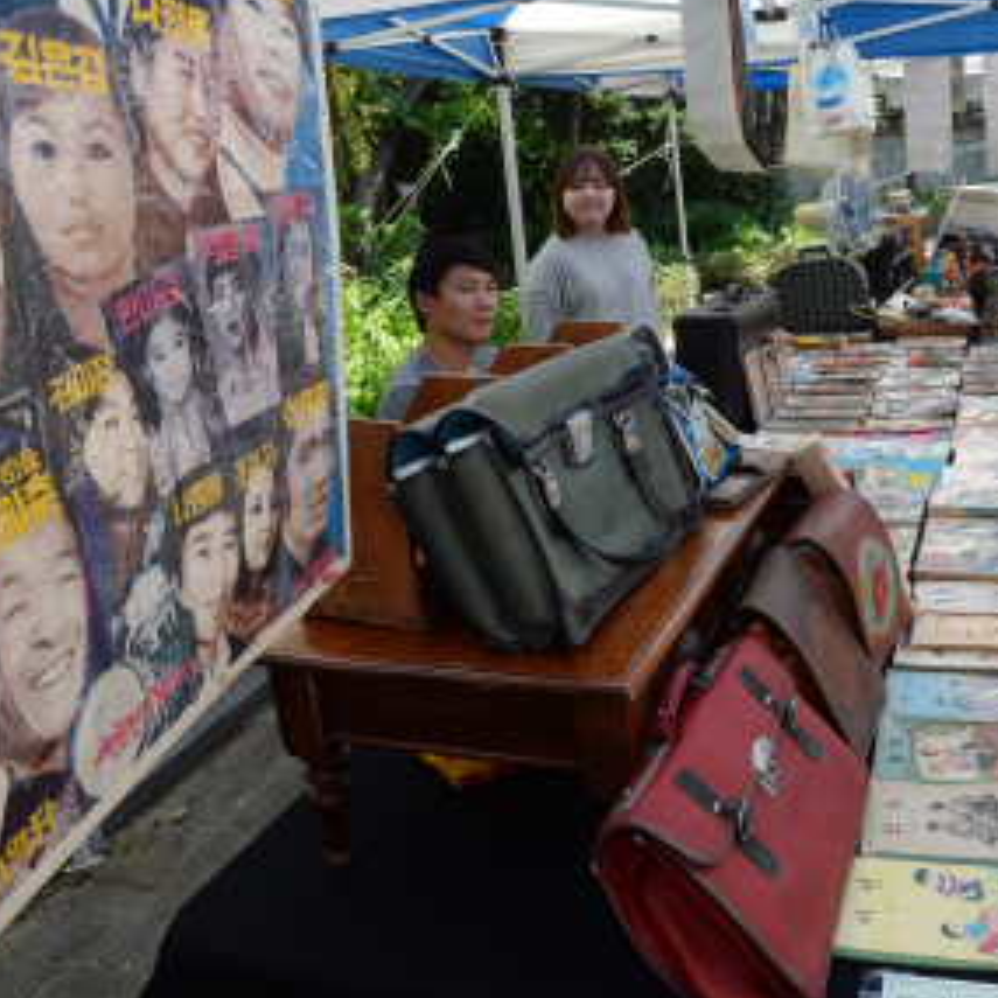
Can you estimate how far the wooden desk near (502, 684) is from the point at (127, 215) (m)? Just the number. 0.59
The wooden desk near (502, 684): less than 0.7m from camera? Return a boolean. false
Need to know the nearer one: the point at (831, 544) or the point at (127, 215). point at (127, 215)
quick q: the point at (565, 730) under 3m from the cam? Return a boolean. true
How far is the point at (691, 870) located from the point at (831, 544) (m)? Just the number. 0.63
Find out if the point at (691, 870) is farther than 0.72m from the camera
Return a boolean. true
